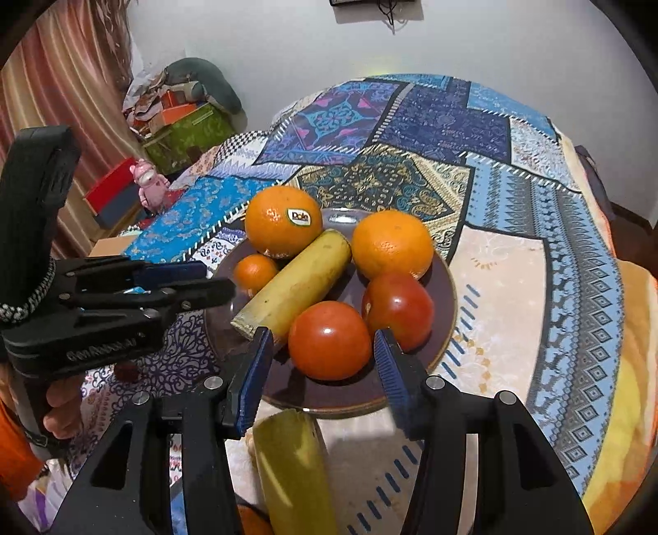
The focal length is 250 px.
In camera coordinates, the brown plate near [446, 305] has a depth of 16.5 cm.
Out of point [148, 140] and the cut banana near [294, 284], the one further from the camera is point [148, 140].
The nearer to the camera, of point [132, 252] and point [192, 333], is point [192, 333].
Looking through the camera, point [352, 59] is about 92.0 cm away.
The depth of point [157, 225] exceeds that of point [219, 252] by 7.6 cm.
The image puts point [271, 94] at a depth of 120.3 cm.
